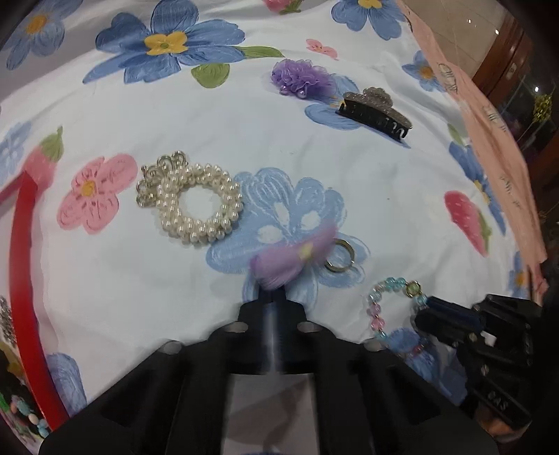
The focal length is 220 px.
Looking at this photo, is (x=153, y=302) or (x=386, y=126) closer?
(x=153, y=302)

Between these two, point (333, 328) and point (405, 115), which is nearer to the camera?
point (333, 328)

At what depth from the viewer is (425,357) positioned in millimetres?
107

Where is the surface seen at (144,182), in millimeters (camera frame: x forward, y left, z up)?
(139, 93, 35)

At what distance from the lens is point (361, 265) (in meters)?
0.138

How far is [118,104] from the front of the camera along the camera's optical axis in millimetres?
167

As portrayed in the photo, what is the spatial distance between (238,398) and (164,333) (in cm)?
5.5

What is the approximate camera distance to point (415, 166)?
205 mm

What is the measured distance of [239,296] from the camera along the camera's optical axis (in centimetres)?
11.9

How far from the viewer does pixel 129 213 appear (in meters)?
0.129

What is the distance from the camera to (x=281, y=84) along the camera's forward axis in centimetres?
22.1

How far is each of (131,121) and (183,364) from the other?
211 millimetres

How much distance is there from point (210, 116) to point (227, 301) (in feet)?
0.533

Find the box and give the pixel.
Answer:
[21, 252]

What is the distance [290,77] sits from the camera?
208 millimetres

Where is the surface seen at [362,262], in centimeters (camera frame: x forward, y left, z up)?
(13.9, -6.4, -2.2)

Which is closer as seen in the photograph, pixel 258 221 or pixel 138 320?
pixel 138 320
